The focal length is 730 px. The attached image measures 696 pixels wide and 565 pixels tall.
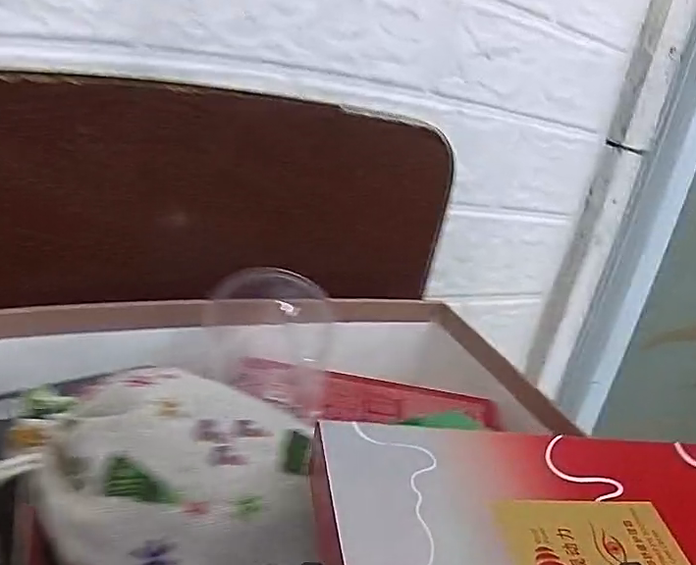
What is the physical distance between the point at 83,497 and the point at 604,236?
522mm

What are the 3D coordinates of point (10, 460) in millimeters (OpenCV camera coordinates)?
(-107, 50, 206)

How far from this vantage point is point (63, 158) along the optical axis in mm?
315

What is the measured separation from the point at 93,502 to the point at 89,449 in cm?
1.6

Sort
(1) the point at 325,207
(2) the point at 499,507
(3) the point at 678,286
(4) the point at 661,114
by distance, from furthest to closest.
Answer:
(3) the point at 678,286 > (4) the point at 661,114 > (1) the point at 325,207 > (2) the point at 499,507

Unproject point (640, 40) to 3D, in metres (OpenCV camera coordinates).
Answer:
(0.234, -0.211, 0.555)

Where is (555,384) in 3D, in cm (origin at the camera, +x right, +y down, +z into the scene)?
(19.5, 9.4, 66.5)

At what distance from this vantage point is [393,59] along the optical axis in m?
0.442

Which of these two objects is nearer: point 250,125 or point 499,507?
point 499,507

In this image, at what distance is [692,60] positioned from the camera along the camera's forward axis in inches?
22.11

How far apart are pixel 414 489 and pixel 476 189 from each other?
0.402 metres

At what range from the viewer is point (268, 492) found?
0.207m

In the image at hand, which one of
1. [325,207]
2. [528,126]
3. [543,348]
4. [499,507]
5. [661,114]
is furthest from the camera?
[543,348]

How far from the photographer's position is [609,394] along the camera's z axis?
0.724 meters

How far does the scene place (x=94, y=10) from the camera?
33.2 centimetres

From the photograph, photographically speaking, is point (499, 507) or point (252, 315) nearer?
point (499, 507)

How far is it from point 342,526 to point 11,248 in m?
0.244

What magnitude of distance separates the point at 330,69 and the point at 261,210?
0.103 m

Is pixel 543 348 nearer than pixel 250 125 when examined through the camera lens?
No

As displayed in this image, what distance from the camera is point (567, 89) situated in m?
0.536

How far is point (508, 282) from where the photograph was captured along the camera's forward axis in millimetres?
593

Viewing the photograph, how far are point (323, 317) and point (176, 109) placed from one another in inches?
5.50

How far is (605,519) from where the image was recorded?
151mm
